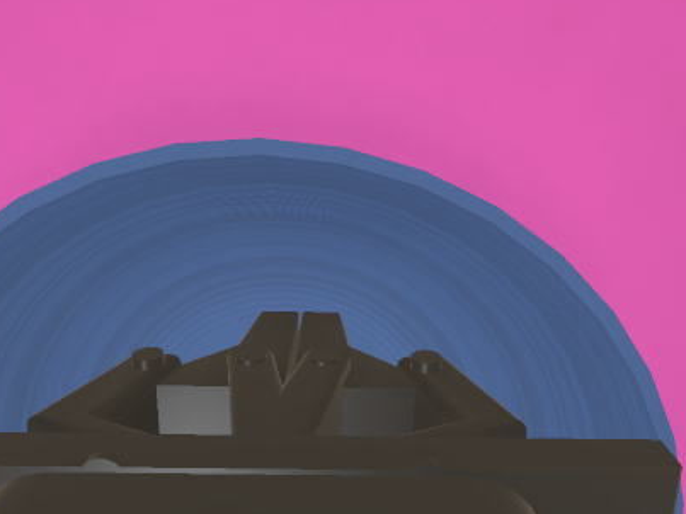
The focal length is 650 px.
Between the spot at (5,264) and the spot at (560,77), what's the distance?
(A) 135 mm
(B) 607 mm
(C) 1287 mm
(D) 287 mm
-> (A) 135 mm
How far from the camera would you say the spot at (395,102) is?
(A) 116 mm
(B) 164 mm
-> (B) 164 mm
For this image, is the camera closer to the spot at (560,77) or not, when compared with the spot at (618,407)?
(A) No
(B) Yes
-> (A) No
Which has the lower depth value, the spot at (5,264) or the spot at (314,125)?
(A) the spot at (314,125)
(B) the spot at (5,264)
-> (B) the spot at (5,264)
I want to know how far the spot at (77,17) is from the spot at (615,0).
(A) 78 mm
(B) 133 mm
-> (B) 133 mm
